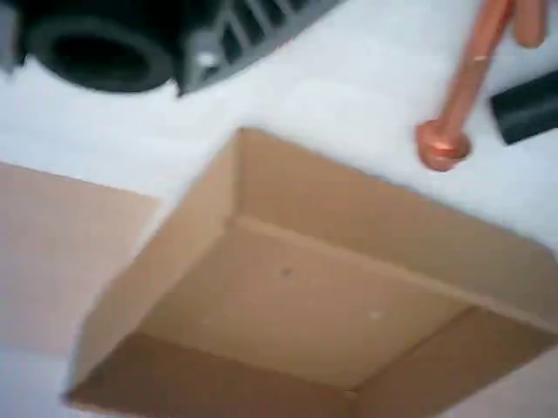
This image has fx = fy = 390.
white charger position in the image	No white charger in view.
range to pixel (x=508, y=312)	27 cm.
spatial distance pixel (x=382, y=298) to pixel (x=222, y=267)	15 cm.
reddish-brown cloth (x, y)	Can't see any reddish-brown cloth.
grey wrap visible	False.
